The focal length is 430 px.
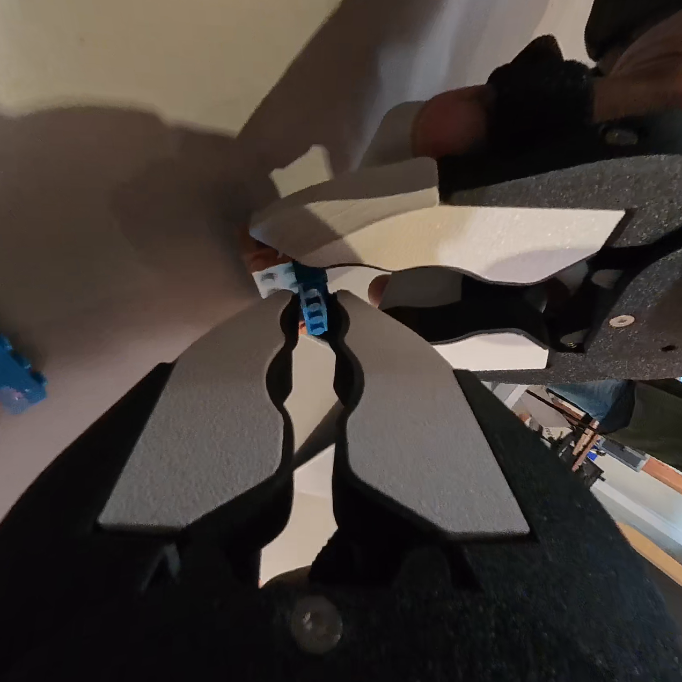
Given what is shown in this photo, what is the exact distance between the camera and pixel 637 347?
0.457ft

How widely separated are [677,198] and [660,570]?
0.530 m

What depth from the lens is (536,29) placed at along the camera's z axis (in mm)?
215

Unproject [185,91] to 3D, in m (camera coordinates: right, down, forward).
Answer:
(-0.043, -0.070, 0.114)

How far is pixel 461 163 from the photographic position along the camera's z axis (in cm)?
10.2

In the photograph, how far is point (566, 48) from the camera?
247 mm

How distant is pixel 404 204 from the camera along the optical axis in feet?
0.340

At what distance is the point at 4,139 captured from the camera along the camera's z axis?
0.092m

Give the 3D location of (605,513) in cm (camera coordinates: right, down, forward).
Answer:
(4.1, 2.7, 7.2)

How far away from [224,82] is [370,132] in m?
0.069

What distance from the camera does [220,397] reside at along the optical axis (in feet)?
0.282

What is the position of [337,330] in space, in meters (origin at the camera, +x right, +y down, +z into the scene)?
(-0.002, -0.003, 0.119)

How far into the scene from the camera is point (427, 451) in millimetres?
79

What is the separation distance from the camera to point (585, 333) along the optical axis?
14.0 centimetres
